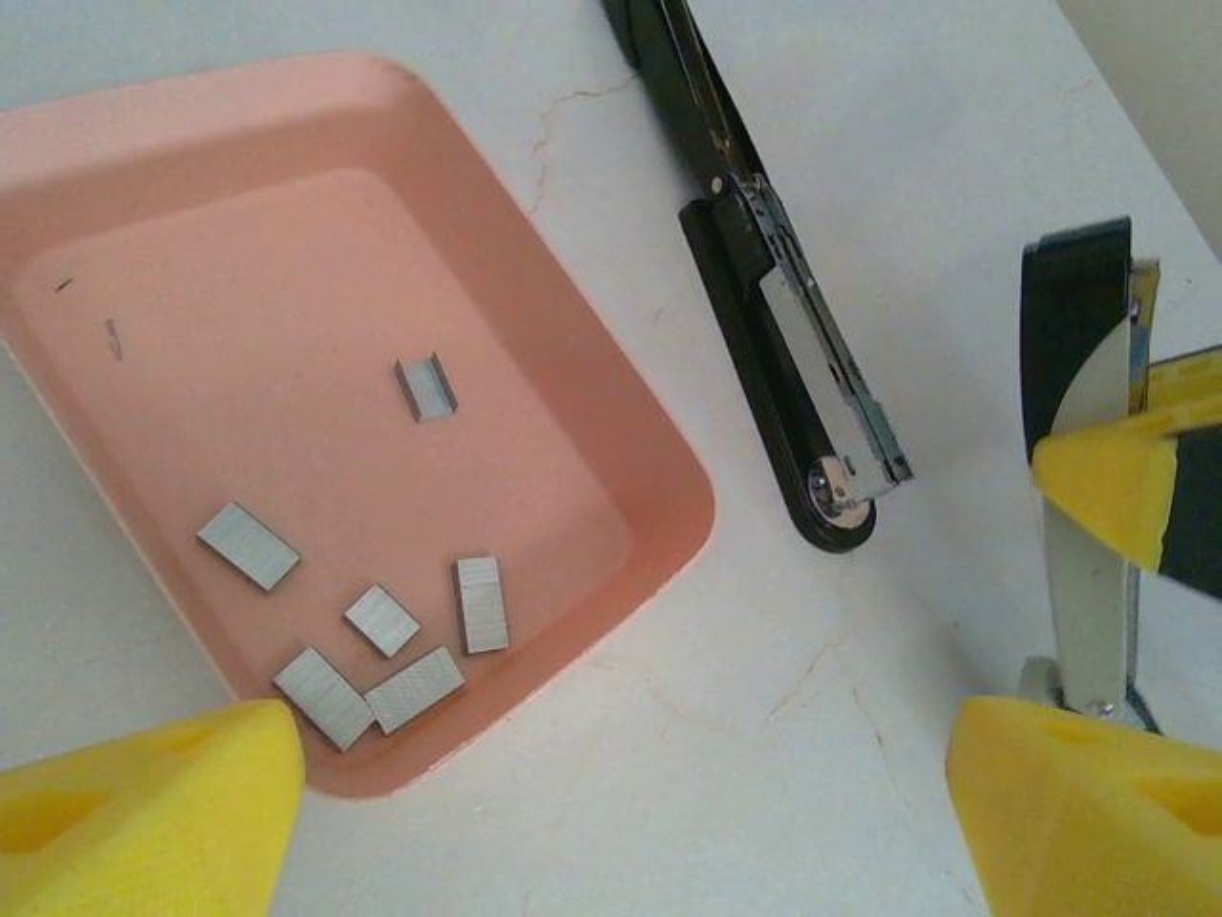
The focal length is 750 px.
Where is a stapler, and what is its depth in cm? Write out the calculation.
Location: (833, 449)
Edge pixels: (705, 285), (799, 242)
Apparent span = sqrt((799 - 705)^2 + (285 - 242)^2) = 103 px
Real span: about 3.9 cm
Distance = focal length * real span / apparent span = 750 * 3.9 / 103 = 28.4 cm
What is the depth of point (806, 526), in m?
0.27
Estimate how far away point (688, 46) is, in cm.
31.0
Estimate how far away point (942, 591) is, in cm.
29.5
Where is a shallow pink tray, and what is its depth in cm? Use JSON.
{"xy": [231, 247], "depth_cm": 22.7}
